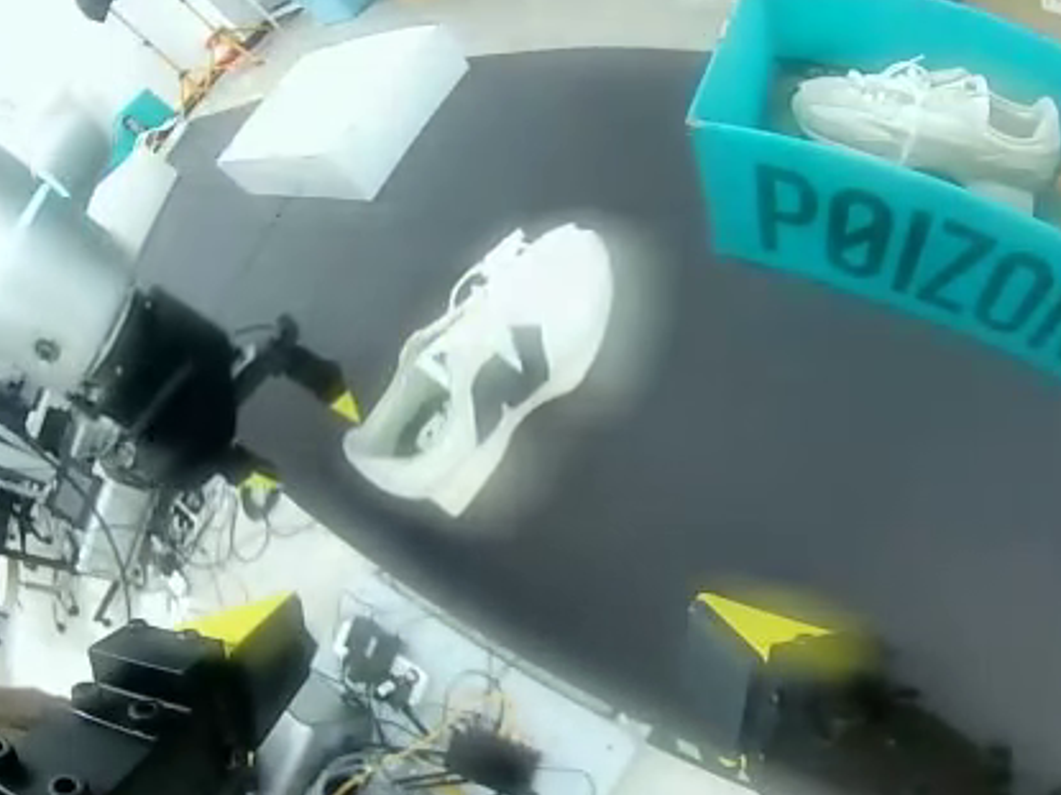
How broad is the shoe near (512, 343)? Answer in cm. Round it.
It measures about 11 centimeters.

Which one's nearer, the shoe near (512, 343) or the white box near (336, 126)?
The shoe.

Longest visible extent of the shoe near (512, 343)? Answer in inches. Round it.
I'd put the shoe near (512, 343) at 11 inches.

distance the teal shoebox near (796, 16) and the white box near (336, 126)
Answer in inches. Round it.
About 23 inches.

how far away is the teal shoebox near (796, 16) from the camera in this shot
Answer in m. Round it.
Estimated at 0.39 meters.

